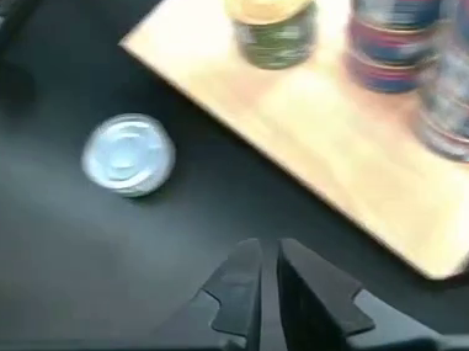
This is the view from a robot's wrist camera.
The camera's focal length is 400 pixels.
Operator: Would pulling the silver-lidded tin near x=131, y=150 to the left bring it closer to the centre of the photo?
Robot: no
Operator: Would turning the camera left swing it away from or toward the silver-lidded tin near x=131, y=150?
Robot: toward
